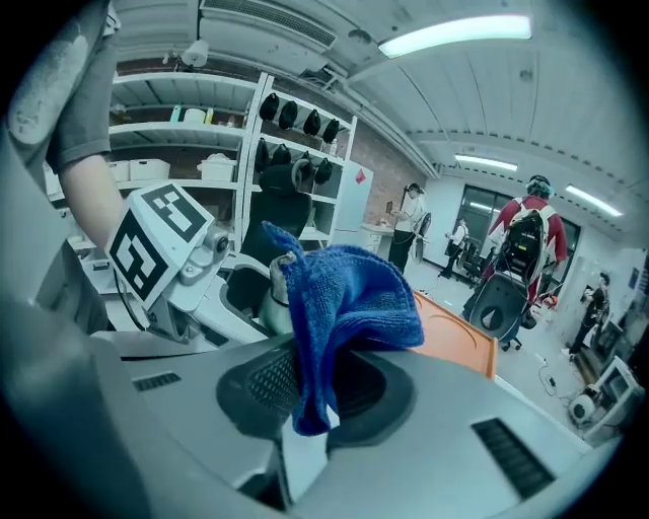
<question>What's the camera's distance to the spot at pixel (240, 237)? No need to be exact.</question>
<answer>Roughly 127 centimetres.</answer>
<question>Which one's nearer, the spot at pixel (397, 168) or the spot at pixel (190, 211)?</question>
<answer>Should be the spot at pixel (190, 211).</answer>
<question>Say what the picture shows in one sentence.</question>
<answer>The picture shows a blue cloth held up near an orange tray in a room with shelves, equipment and several people.</answer>
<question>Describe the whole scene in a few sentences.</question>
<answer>A fisheye view shows a bright indoor workspace with white shelves on the left and long ceiling lights overhead. A blue cloth hangs in the foreground in front of an orange tray, and a device with black-and-white square markers is at the left. Several people are standing in the background, one of them in a red and white top.</answer>
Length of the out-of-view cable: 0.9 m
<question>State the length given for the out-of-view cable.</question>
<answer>0.9 m</answer>
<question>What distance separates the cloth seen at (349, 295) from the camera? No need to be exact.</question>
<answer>I'd say 9 centimetres.</answer>
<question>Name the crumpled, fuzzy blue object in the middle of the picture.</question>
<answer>It is a blue cloth.</answer>
